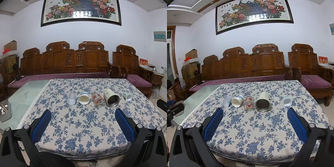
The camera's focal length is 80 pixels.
the small white cup near 287,101 to the cream steel-lined tumbler near 263,102 straight line	0.5 ft
the white paper cup near 237,100 to the surface at 203,72 straight line	6.5 ft
the surface at 194,83 to the surface at 233,124 straight line	6.3 ft
